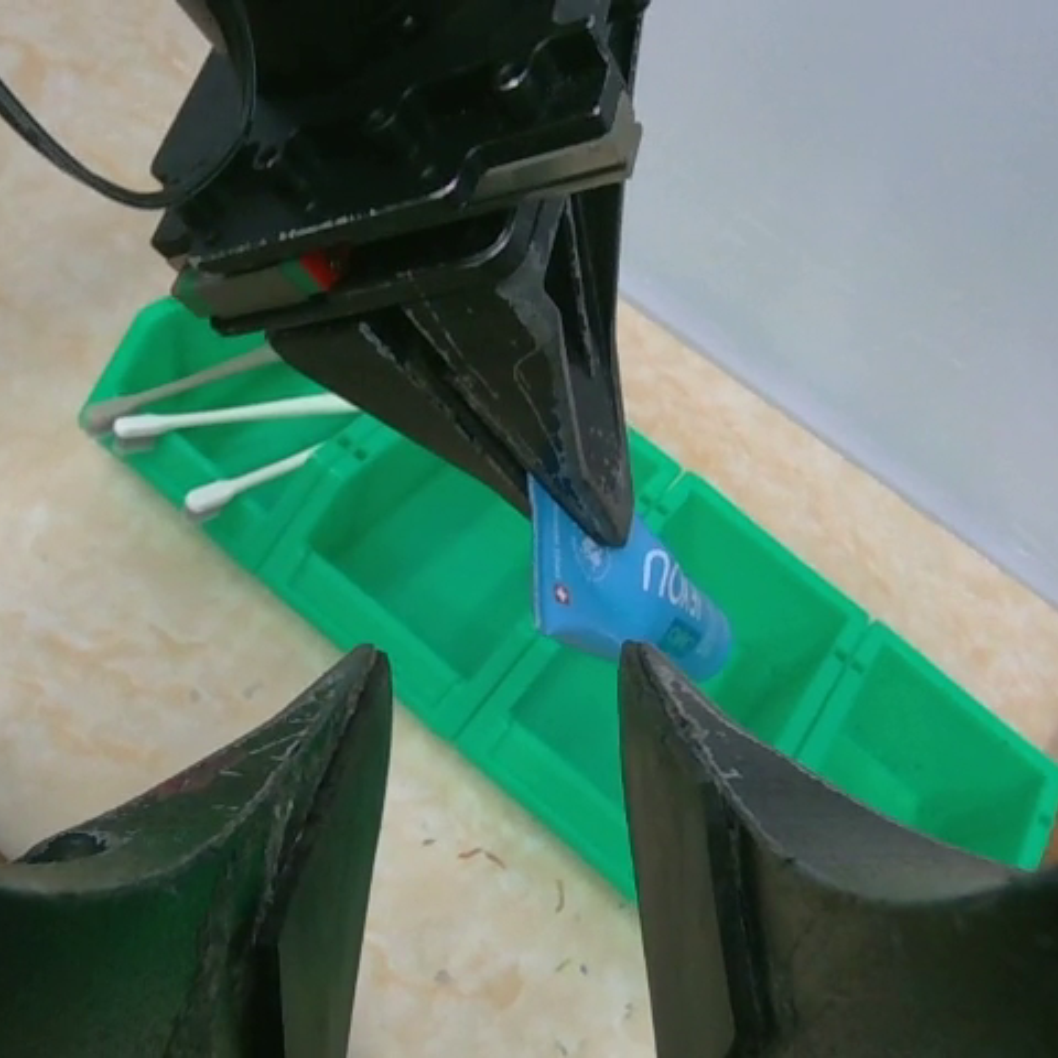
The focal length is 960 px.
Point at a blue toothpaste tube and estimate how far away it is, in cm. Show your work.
Location: (616, 596)
Edge pixels: (598, 654), (645, 525)
Size in pixels = √((645 − 598)² + (654 − 525)²) = 137 px
Physical size ≈ 3.1 cm
Depth = focal length × physical size ÷ size in pixels = 960 × 3.1 ÷ 137 = 21.7 cm
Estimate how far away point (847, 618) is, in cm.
47.6
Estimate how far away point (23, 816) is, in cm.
38.8
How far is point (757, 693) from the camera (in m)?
0.52
